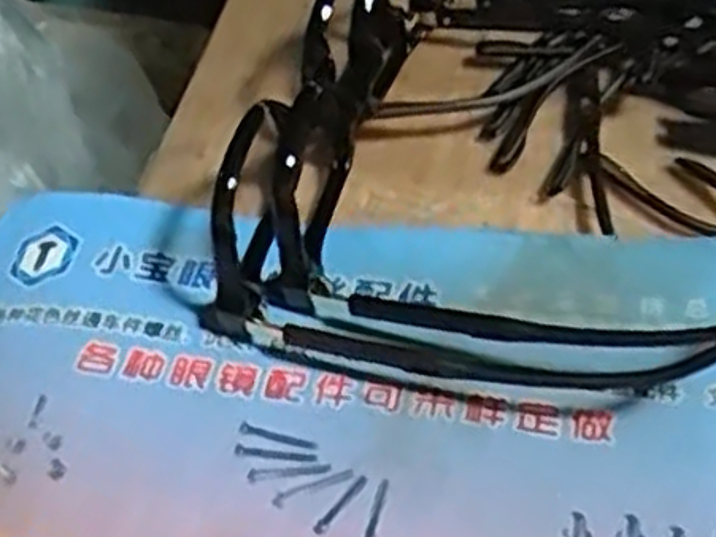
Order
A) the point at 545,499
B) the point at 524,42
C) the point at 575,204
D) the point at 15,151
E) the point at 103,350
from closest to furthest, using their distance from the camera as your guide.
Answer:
the point at 545,499, the point at 103,350, the point at 575,204, the point at 524,42, the point at 15,151

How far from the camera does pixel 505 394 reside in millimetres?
279

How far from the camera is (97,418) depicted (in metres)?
0.277

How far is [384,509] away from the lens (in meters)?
0.257

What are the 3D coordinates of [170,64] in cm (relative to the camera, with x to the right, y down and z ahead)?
(-18.8, -20.4, 105.2)

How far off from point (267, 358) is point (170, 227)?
58 millimetres

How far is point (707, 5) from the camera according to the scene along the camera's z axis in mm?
341

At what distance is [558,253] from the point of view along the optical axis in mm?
296

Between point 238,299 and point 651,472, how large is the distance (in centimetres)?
11.4

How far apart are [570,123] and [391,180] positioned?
61mm

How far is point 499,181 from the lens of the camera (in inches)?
13.04

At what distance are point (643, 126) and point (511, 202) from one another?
0.180 ft

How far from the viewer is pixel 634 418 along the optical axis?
0.272 m

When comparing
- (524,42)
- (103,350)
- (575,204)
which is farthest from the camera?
(524,42)

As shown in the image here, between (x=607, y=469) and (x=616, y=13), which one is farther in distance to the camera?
(x=616, y=13)

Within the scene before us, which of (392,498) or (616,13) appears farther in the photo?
(616,13)

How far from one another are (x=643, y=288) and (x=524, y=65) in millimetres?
103

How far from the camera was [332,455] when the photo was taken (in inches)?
10.51

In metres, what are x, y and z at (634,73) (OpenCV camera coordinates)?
(0.092, -0.065, 0.352)

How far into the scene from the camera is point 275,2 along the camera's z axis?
1.278 ft

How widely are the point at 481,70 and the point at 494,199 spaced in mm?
60

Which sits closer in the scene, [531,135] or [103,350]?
[103,350]

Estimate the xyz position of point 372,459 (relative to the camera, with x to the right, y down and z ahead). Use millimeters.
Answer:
(4, 47, 264)
